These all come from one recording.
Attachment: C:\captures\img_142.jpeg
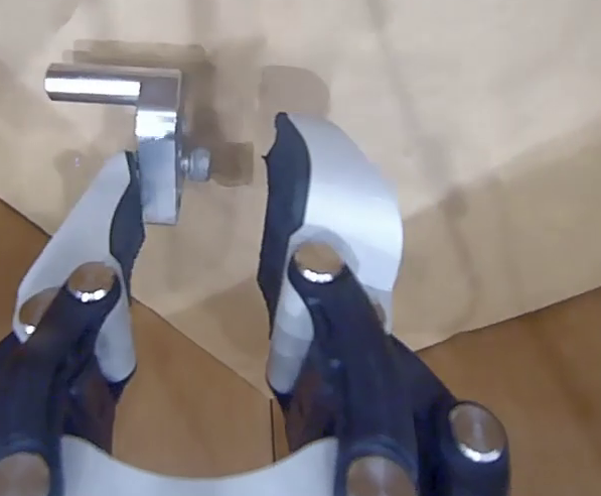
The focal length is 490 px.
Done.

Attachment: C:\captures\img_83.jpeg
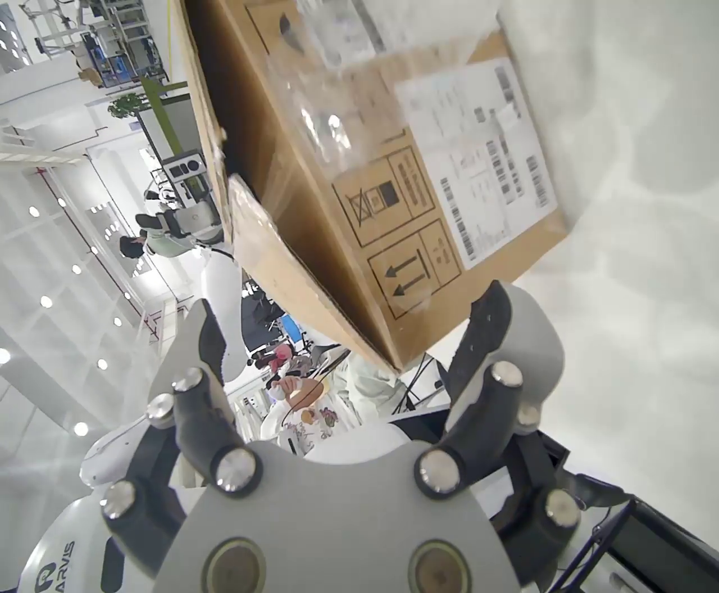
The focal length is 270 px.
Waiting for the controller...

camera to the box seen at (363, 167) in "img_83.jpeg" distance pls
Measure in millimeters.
120 mm
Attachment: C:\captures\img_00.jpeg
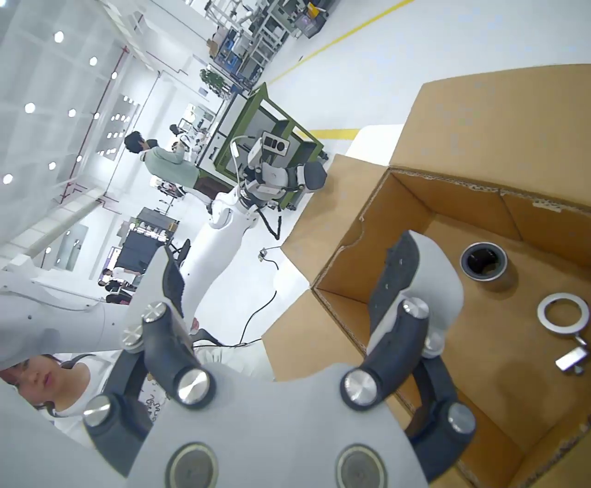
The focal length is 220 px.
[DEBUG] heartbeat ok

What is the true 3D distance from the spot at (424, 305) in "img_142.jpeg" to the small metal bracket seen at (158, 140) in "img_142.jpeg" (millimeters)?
133 mm
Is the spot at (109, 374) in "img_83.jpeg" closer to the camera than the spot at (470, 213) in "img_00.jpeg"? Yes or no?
no
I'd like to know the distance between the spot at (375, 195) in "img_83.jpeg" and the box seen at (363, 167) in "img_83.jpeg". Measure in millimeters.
13 mm
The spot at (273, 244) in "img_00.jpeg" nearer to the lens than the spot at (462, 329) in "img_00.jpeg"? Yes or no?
no
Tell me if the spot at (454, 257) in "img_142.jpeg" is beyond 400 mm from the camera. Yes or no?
no
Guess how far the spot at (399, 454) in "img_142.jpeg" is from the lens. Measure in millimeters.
71 mm
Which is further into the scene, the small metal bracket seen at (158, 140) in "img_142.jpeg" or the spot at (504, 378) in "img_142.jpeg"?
the spot at (504, 378) in "img_142.jpeg"
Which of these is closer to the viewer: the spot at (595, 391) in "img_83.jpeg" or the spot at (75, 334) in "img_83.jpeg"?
the spot at (595, 391) in "img_83.jpeg"
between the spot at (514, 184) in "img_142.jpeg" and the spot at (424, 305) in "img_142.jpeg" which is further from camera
the spot at (424, 305) in "img_142.jpeg"
